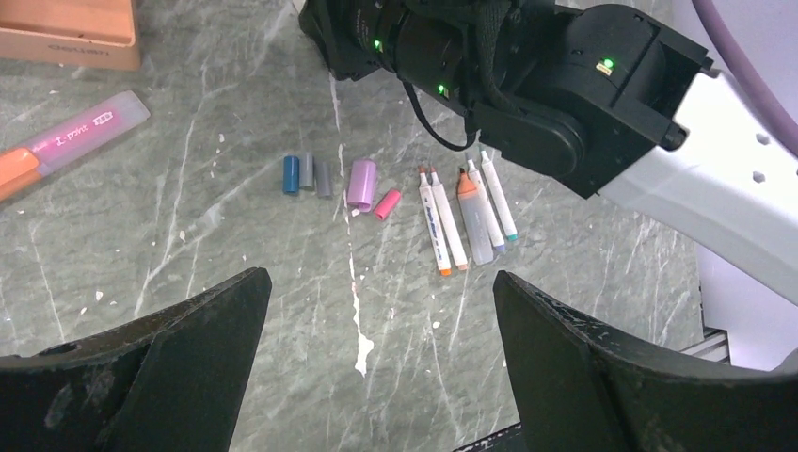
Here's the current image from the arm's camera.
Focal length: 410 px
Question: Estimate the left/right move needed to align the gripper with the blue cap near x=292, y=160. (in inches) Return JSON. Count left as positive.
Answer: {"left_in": 3.4}

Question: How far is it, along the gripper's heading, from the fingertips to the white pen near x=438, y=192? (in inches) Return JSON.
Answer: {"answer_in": 8.2}

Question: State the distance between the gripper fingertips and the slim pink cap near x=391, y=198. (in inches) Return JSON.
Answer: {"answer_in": 9.5}

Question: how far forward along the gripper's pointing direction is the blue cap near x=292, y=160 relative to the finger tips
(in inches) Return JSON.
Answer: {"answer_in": 7.1}

